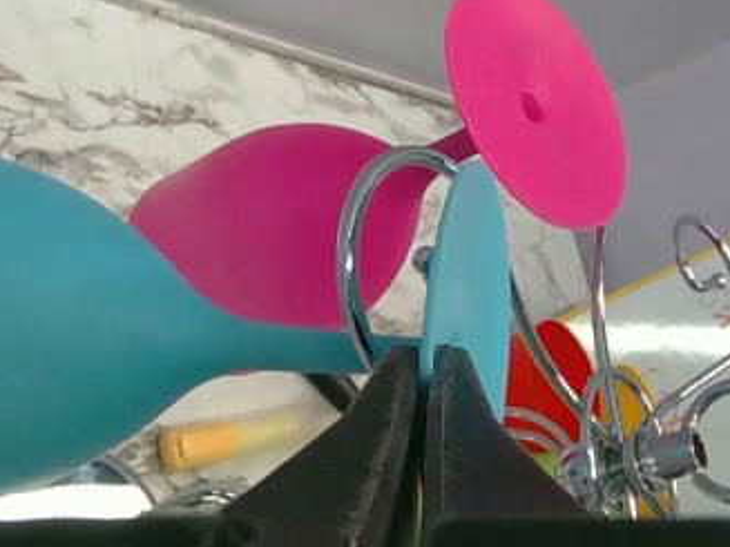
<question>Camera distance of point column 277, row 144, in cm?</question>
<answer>Roughly 29.3 centimetres.</answer>
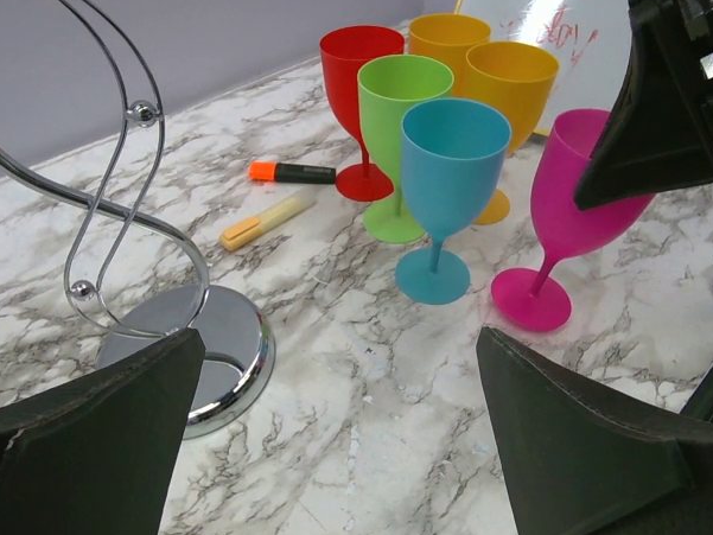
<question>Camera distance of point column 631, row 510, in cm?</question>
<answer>Roughly 6.5 centimetres.</answer>
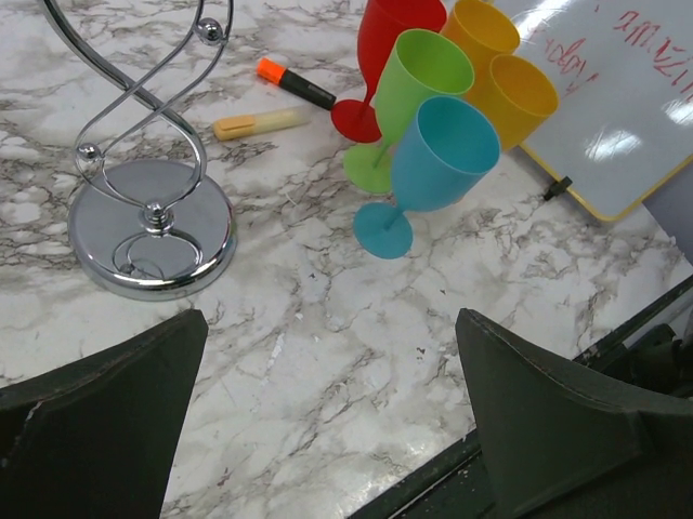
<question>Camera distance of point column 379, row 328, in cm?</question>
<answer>Roughly 44.1 centimetres.</answer>
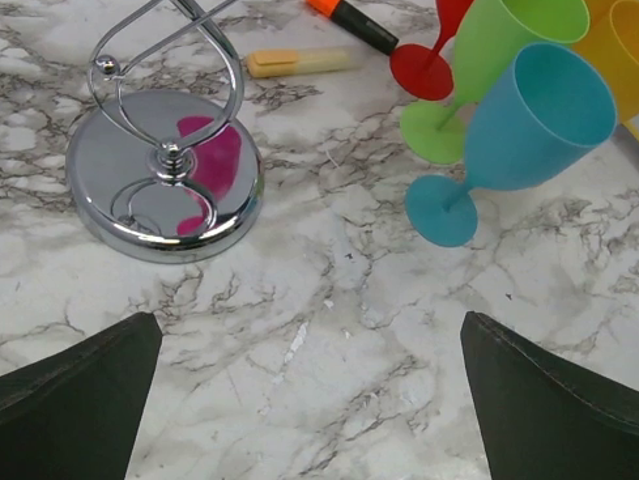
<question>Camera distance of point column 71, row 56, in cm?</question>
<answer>Roughly 43.2 centimetres.</answer>
